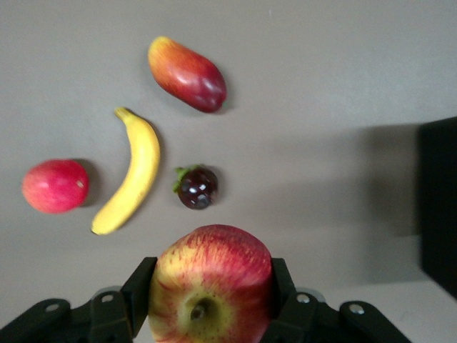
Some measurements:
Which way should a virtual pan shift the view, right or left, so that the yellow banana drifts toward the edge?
Right.
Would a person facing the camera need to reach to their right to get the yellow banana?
Yes.
